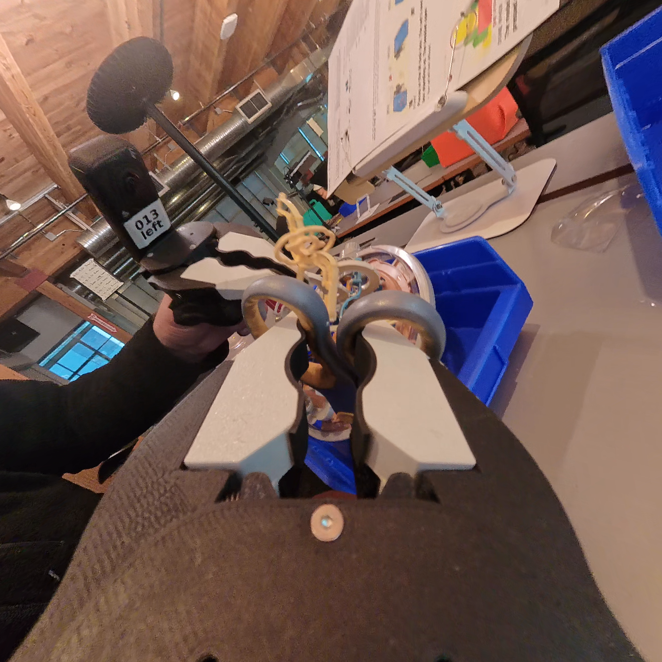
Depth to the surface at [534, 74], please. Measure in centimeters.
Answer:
Approximately 99.9 cm.
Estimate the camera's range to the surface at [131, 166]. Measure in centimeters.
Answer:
Approximately 20.7 cm.
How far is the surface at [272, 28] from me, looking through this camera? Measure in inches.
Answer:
Approximately 166.5 in.
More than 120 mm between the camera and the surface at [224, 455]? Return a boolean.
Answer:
False
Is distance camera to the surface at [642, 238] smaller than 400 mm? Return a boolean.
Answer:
True
